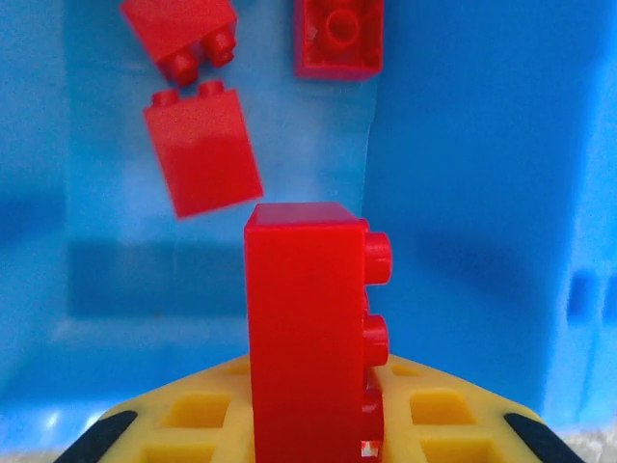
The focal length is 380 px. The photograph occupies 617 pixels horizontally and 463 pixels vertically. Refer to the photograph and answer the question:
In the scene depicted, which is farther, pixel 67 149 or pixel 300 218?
pixel 67 149

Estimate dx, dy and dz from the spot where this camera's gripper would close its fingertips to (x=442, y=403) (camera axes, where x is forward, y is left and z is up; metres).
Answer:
(-0.023, -0.023, 0.003)

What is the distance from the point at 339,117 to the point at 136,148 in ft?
0.285

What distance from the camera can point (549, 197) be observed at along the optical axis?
8.3 cm

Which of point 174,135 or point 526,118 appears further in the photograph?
point 174,135

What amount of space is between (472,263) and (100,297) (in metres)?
0.145

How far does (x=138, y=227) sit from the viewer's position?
15.7cm

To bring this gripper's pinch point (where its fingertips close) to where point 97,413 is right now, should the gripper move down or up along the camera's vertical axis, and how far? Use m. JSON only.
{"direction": "down", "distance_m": 0.020}

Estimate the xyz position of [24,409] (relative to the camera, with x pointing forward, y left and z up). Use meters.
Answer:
(0.109, 0.084, -0.051)

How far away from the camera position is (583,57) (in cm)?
7.6

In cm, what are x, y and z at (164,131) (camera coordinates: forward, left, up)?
(12.4, 4.9, 3.3)

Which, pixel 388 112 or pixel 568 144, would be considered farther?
pixel 388 112

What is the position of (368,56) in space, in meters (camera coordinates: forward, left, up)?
(0.149, -0.022, 0.070)

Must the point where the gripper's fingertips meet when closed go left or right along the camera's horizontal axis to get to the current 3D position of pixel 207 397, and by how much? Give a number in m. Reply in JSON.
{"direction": "left", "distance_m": 0.021}

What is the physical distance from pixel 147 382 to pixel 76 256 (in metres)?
0.062

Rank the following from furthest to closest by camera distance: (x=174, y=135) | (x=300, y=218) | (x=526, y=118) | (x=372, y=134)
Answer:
(x=372, y=134)
(x=174, y=135)
(x=526, y=118)
(x=300, y=218)

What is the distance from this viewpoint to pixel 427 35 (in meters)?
0.133

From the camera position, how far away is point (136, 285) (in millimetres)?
160

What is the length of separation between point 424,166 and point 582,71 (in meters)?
0.059

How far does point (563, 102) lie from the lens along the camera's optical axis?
80 millimetres

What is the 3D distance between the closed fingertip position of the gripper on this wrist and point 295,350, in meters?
0.034

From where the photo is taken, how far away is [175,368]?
0.139 m

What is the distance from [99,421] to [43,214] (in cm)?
9.5

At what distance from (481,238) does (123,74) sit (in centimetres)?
14.2

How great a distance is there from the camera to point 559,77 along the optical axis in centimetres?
8.2

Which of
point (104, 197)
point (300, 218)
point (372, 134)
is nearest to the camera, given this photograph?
point (300, 218)

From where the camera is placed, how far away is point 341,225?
0.199 ft
